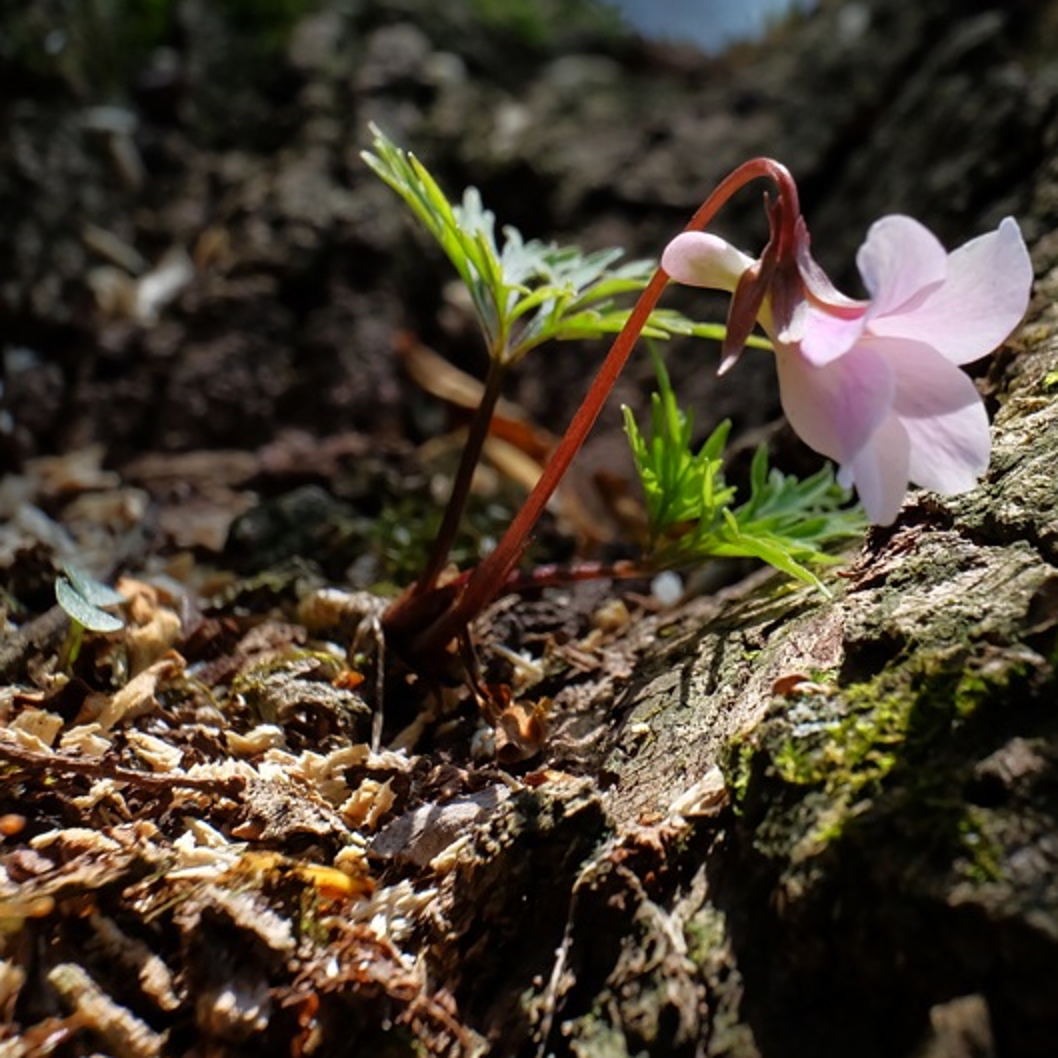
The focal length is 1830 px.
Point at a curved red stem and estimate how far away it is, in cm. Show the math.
Pixel: (583, 423)
Edge pixels: (425, 649), (765, 157)
Size in pixels = sqrt((765 - 425)**2 + (649 - 157)**2) = 598 px
Actual size ~ 3.7 cm
Depth = focal length * actual size / size in pixels = 1830 * 3.7 / 598 = 11.3 cm
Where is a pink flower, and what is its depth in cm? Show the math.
Pixel: (877, 347)
Edge pixels: (679, 233), (993, 431)
Size in pixels = sqrt((993 - 679)**2 + (431 - 233)**2) = 371 px
Actual size ~ 1.9 cm
Depth = focal length * actual size / size in pixels = 1830 * 1.9 / 371 = 9.4 cm
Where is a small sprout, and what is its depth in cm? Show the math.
Pixel: (523, 269)
Edge pixels: (369, 165), (721, 335)
Size in pixels = sqrt((721 - 369)**2 + (335 - 165)**2) = 391 px
Actual size ~ 2.5 cm
Depth = focal length * actual size / size in pixels = 1830 * 2.5 / 391 = 11.7 cm
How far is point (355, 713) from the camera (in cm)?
11.3
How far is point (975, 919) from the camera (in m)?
0.079
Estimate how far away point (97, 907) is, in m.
0.092
